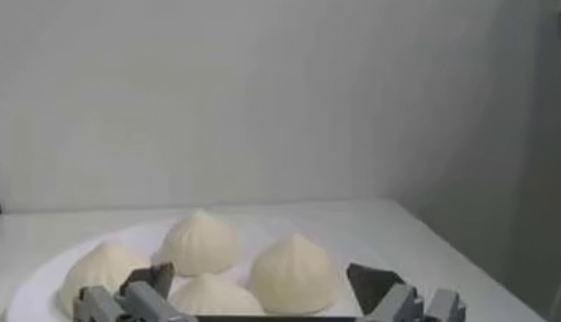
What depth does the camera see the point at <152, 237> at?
510 millimeters, roughly.

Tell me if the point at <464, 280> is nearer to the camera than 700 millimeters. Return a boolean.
true

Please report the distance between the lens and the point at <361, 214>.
The point at <361, 214> sits about 634 millimeters away.

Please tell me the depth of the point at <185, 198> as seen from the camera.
It's roughly 686 millimeters from the lens.

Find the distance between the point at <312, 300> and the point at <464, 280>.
~166 millimeters

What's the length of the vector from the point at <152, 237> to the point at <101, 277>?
That's roughly 158 millimeters.

